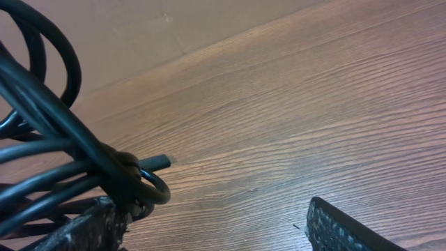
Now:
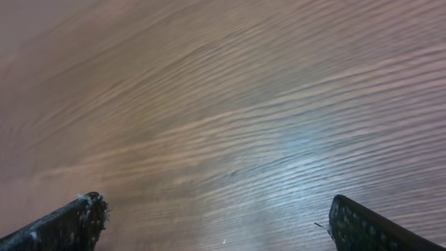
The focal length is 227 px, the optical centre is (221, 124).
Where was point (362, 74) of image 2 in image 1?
[349, 125]
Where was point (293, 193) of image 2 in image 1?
[300, 204]
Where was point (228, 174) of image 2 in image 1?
[251, 190]
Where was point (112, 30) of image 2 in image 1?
[164, 85]
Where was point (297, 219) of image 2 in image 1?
[303, 223]
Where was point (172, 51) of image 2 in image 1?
[211, 103]
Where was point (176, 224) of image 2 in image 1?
[207, 226]
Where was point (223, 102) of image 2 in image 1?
[248, 140]
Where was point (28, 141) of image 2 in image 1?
hidden
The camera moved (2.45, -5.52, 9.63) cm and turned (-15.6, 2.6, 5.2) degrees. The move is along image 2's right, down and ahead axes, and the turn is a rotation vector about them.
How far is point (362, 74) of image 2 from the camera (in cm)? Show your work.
In image 1: (349, 125)
Lens distortion: small
With the camera's turn undone = (349, 125) rotated by (15.6, -2.6, -5.2) degrees = (338, 51)
Shift in x = 338 - 362 = -24 px
Pixels from centre = 338 - 221 = 117 px
Depth = (focal length * move right - pixels from centre * move ahead) / shift = (227 * 2.45 - 117 * 9.63) / (-24) = (556.15 - 1126.71) / (-24) = -570.56 / (-24) = 23.8 cm
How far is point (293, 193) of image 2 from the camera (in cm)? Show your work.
In image 1: (300, 204)
Lens distortion: small
With the camera's turn undone = (300, 204) rotated by (15.6, -2.6, -5.2) degrees = (289, 132)
Shift in y = 132 - 193 = -61 px
Pixels from centre = 132 - 124 = 8 px
Depth = (focal length * move down - pixels from centre * move ahead) / shift = (227 * (-5.52) - 8 * 9.63) / (-61) = (-1253.04 - 77.04) / (-61) = -1330.08 / (-61) = 21.8 cm
